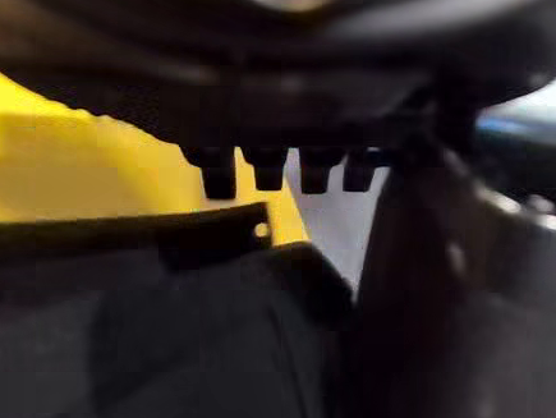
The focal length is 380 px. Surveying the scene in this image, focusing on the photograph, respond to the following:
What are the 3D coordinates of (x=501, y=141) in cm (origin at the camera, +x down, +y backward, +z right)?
(-1.2, -6.3, 3.8)

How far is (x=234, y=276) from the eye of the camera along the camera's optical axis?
0.464 feet

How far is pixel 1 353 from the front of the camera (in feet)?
0.292

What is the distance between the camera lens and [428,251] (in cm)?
6.9

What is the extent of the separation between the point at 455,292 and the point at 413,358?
1.21 inches

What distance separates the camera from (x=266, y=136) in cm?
7.4

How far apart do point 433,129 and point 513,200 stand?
0.062 ft

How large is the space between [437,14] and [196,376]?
0.111 metres

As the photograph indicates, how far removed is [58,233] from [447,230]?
4.42 inches

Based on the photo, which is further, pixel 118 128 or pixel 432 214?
pixel 118 128

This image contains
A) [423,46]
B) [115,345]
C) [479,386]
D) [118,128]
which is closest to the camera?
[423,46]

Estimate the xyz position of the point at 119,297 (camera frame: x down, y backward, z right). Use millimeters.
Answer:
(26, -116, -47)

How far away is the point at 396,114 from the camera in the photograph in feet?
0.222

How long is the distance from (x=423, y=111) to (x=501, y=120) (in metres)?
0.013

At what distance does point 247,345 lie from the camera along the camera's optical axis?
131 mm

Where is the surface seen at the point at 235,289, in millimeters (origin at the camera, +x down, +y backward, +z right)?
(29, -139, -15)

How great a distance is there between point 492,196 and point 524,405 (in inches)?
2.02

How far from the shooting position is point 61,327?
0.101 metres

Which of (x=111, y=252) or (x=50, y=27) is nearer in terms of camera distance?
(x=50, y=27)

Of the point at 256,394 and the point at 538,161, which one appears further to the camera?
the point at 256,394

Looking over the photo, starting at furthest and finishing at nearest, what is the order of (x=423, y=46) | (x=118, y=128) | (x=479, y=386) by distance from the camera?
1. (x=118, y=128)
2. (x=479, y=386)
3. (x=423, y=46)

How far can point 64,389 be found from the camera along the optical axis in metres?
0.094

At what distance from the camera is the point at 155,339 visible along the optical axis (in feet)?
0.375
